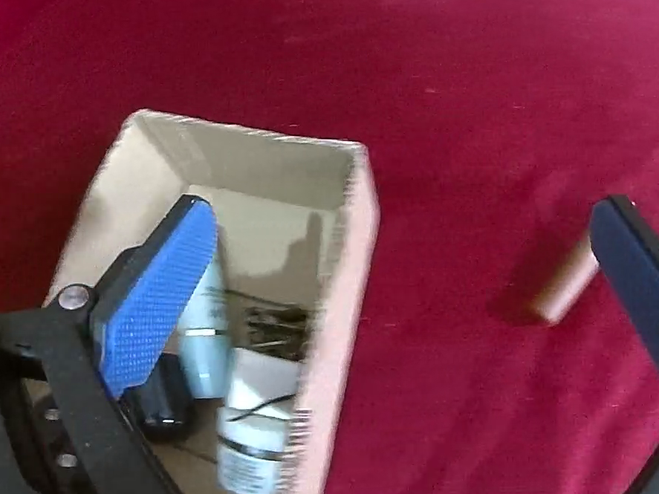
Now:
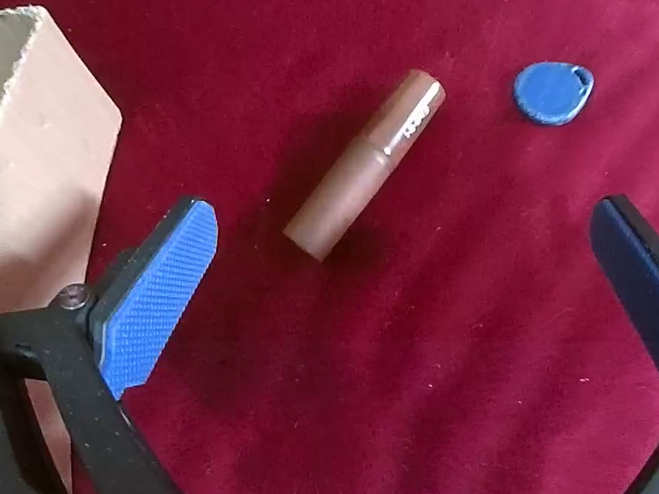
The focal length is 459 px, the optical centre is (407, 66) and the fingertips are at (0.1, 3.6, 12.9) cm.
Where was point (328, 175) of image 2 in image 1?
[559, 269]
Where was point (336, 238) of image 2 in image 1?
[565, 312]
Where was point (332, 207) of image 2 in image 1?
[563, 291]
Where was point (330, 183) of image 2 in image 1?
[561, 275]
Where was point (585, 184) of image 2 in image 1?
out of view
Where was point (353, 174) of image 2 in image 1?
[579, 268]
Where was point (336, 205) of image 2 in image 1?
[565, 290]
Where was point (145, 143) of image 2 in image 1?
[402, 232]
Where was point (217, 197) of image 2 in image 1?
[470, 279]
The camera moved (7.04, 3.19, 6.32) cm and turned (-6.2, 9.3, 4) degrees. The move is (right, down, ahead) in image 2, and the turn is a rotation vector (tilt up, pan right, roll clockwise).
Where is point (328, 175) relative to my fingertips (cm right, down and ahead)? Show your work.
In image 1: (559, 269)
Lens distortion: too large to triangulate
Depth ≈ 14.4 cm
Right of the camera = (x - centre x) × depth / focal length = (328 - 407) × 14.4 / 459 = -2.5 cm
Down from the camera = (y - centre y) × depth / focal length = (175 - 66) × 14.4 / 459 = 3.4 cm
Offset = (right, down, depth) - fingertips = (-2.5, 3.4, 14.4) - (0.1, 3.6, 12.9) = (-2.6, -0.2, 1.5) cm
Between the fingers? maybe
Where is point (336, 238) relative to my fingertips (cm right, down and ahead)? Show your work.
In image 1: (565, 312)
Lens distortion: too large to triangulate
Depth ≈ 13.7 cm
Right of the camera ≈ -2.3 cm
Down from the camera ≈ 5.5 cm
Offset = (right, down, depth) - fingertips = (-2.3, 5.5, 13.7) - (0.1, 3.6, 12.9) = (-2.4, 1.9, 0.8) cm
Between the fingers? no
